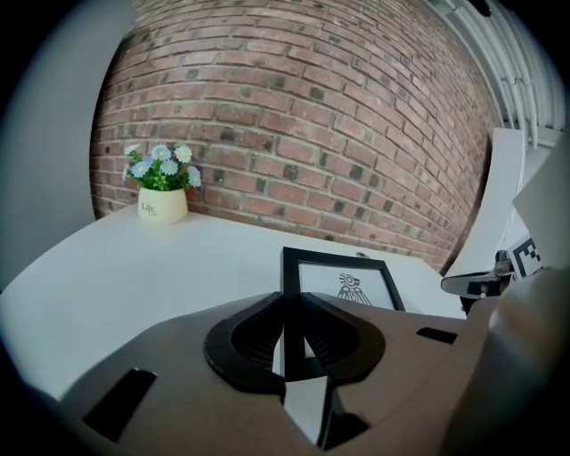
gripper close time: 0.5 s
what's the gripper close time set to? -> 0.5 s
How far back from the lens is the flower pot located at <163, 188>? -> 214 mm, roughly.
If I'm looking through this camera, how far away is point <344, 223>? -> Close to 431 mm.
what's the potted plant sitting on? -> the white table
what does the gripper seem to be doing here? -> handling a black picture frame
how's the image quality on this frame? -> Evenly lit but a bit soft, with fisheye distortion and dark corners.
